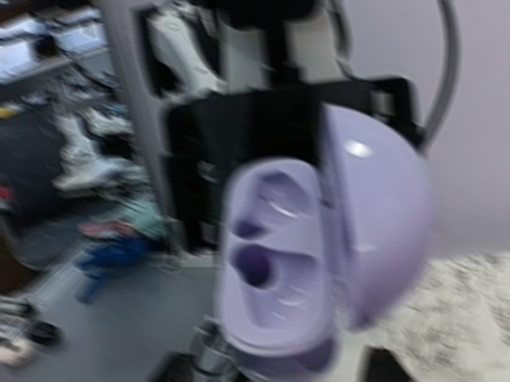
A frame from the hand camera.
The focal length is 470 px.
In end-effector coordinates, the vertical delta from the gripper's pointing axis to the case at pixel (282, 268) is 30 mm up.
